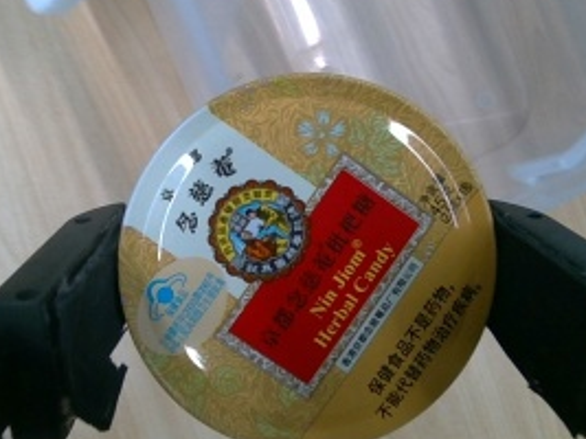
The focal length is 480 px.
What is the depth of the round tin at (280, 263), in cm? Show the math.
Actual size ≈ 6.6 cm
Edges: (121, 263), (494, 263)
Size in pixels = 494 − 121 = 373 px
Distance from the camera = focal length × actual size ÷ size in pixels = 480 × 6.6 ÷ 373 = 8.5 cm
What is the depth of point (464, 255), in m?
0.08
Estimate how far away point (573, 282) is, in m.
0.07
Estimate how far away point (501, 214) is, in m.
0.09
